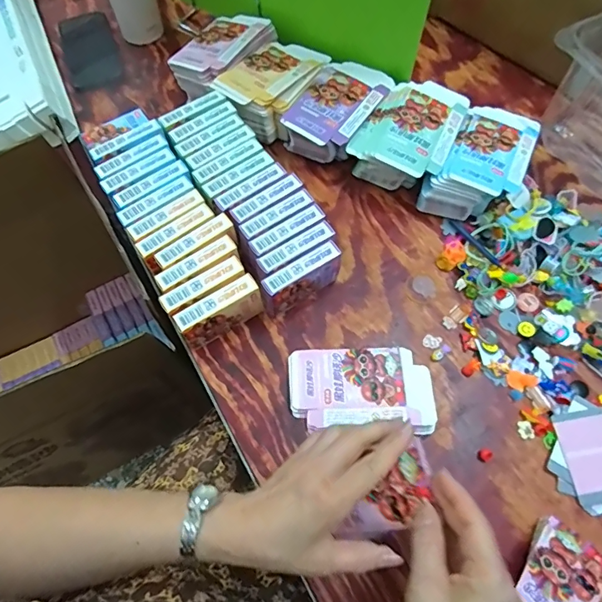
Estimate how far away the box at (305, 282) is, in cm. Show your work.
Edges: (263, 301), (341, 255)
Actual span across the view: about 10.1 cm
Span in the image = sqrt((341 - 263)^2 + (301 - 255)^2) = 91 px
Focal length: about 440 px
Depth = focal length * actual span / span in the image = 440 * 10.1 / 91 = 48.8 cm
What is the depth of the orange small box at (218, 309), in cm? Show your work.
Edges: (181, 334), (259, 289)
Actual span across the view: about 9.8 cm
Span in the image = sqrt((259 - 181)^2 + (334 - 289)^2) = 90 px
Depth = focal length * actual span / span in the image = 440 * 9.8 / 90 = 47.9 cm
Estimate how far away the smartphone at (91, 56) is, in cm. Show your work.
Edges: (80, 15), (100, 87)
Actual span across the view: about 11.9 cm
Span in the image = sqrt((100 - 80)^2 + (87 - 15)^2) = 75 px
Depth = focal length * actual span / span in the image = 440 * 11.9 / 75 = 69.8 cm
